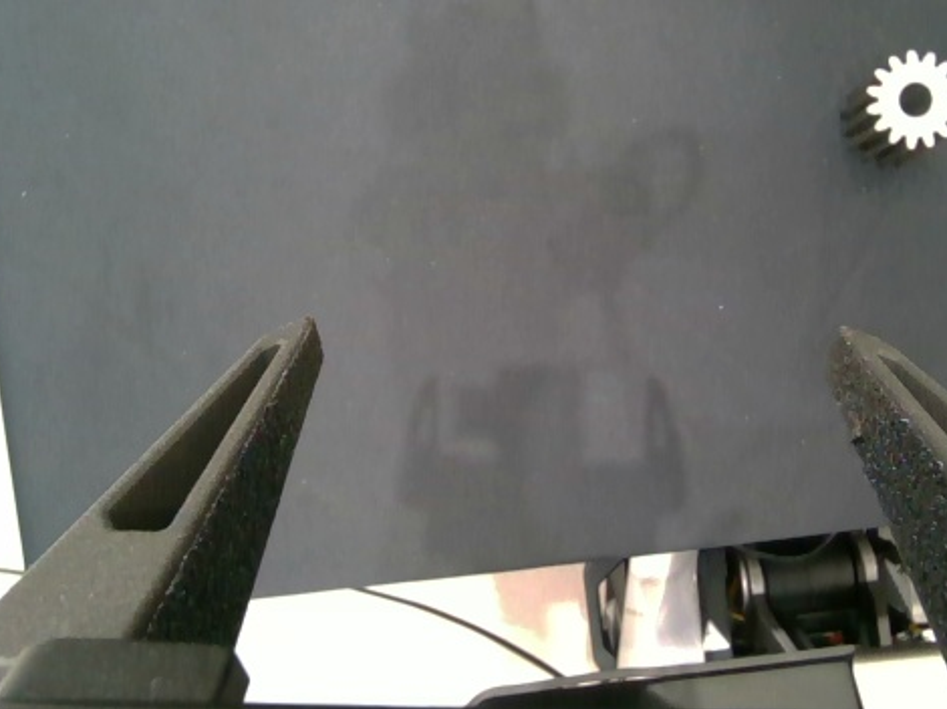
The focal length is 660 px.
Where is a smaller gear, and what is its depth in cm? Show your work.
Pixel: (903, 111)
Edge pixels: (875, 76), (936, 137)
Size in the image = √((936 - 875)² + (137 - 76)²) = 86 px
Physical size ≈ 3.8 cm
Distance = focal length × physical size / size in the image = 660 × 3.8 / 86 = 29.2 cm
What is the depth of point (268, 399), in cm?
10.0
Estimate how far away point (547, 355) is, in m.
0.315
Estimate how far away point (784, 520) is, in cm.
31.6
